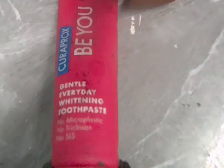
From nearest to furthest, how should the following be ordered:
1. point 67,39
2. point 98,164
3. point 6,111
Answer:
point 98,164
point 67,39
point 6,111

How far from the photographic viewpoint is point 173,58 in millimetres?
141

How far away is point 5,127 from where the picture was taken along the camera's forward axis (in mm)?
143

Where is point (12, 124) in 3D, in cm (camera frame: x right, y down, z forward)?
(-6.9, 2.6, 14.3)

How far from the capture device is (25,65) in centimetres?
14.8

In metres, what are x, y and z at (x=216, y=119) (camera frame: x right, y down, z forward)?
(0.060, 0.018, 0.134)

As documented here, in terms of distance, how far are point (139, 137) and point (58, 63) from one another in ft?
0.210

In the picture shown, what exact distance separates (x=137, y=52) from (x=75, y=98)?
0.193ft

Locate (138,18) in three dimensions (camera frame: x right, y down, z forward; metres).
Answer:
(0.018, -0.044, 0.146)

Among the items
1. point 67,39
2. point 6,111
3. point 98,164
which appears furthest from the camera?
point 6,111

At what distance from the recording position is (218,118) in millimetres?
134

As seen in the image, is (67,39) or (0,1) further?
(0,1)

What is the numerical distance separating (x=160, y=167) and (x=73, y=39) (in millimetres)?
86

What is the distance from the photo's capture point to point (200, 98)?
0.447ft

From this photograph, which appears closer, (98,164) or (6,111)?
(98,164)

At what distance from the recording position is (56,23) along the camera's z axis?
150mm

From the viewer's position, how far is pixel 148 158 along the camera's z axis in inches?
5.28

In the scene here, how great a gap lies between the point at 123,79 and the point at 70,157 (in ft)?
0.207

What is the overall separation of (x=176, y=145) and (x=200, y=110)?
24 millimetres

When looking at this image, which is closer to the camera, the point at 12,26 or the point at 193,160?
the point at 193,160

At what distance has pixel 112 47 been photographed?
124 millimetres

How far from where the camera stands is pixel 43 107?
14.3 cm
